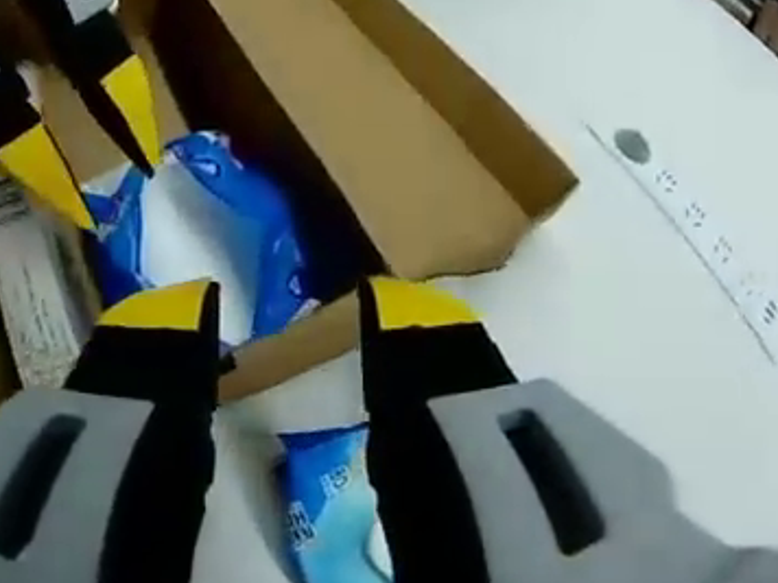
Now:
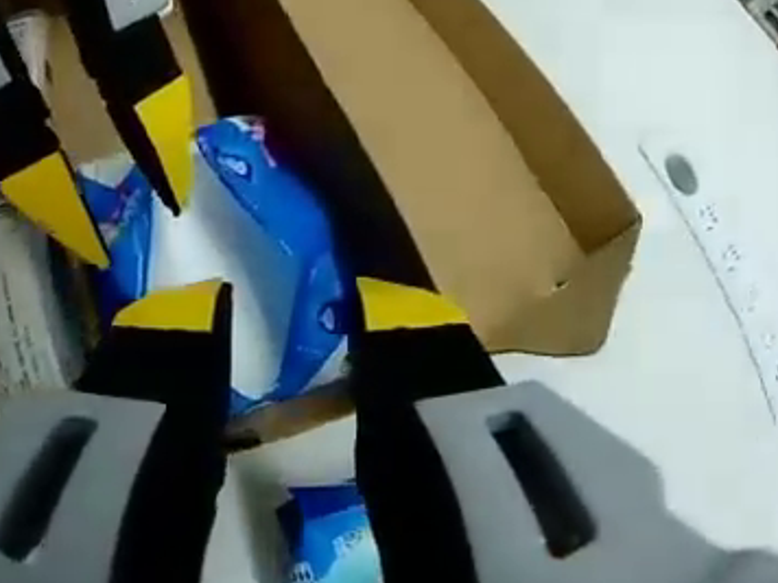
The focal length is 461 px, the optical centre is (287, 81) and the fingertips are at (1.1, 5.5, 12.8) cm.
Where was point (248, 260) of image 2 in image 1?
[222, 240]
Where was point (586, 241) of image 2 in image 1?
[528, 204]
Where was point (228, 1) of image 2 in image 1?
[191, 38]
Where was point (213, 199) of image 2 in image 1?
[189, 193]
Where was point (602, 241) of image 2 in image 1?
[544, 204]
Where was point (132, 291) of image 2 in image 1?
[126, 267]
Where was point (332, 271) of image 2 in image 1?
[292, 241]
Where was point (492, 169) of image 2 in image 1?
[435, 155]
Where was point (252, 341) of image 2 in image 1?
[230, 307]
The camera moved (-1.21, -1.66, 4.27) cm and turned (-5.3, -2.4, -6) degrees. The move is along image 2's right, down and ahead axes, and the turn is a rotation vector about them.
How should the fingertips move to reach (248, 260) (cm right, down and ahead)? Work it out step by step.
In image 1: (222, 240)
Lens distortion: small
Corrected for the turn = (222, 240) rotated by (5.3, 2.4, 6) degrees = (229, 187)
Disparity in y = 187 − 260 = -73 px
Pixels from centre = 187 − 81 = 106 px
Depth = (focal length × move down − pixels from centre × move ahead) ÷ disparity = (461 × (-1.66) − 106 × 4.27) ÷ (-73) = (-765.26 − 452.62) ÷ (-73) = -1217.88 ÷ (-73) = 16.7 cm
Right of the camera ≈ -1.5 cm
Down from the camera ≈ 6.9 cm
Offset = (right, down, depth) − fingertips = (-1.5, 6.9, 16.7) − (1.1, 5.5, 12.8) = (-2.6, 1.4, 3.9) cm
Is that point where the fingertips would close? no
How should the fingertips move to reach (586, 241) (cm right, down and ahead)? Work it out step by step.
In image 1: (528, 204)
Lens distortion: too large to triangulate
Depth by eye ≈ 20.3 cm
Right of the camera ≈ 16.4 cm
Down from the camera ≈ 8.8 cm
Offset = (right, down, depth) − fingertips = (16.4, 8.8, 20.3) − (1.1, 5.5, 12.8) = (15.3, 3.3, 7.5) cm
Is that point where the fingertips would close? no
